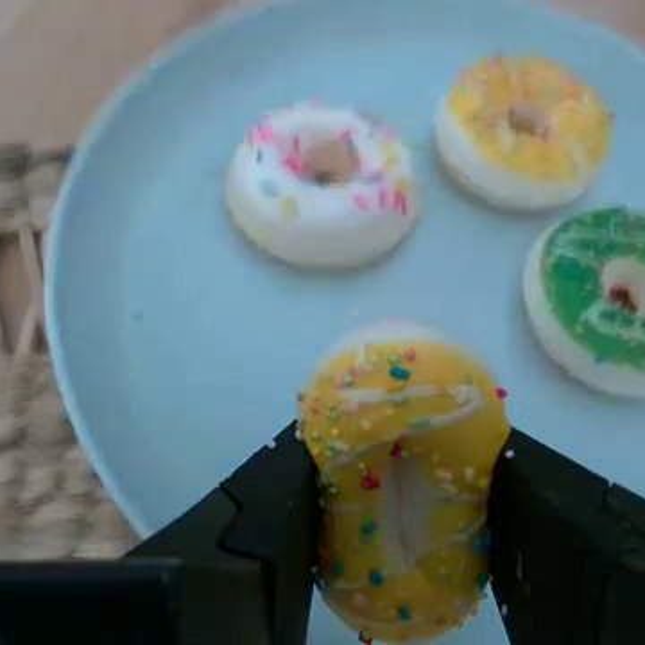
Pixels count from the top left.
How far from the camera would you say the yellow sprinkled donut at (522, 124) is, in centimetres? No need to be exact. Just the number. 13
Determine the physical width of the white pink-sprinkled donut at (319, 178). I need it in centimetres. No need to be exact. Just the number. 4
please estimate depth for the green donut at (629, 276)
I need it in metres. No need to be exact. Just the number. 0.12
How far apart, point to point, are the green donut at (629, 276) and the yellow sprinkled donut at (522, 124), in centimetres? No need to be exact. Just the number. 4
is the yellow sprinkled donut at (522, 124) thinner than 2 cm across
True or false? False.
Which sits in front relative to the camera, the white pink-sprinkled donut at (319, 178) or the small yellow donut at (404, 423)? small yellow donut
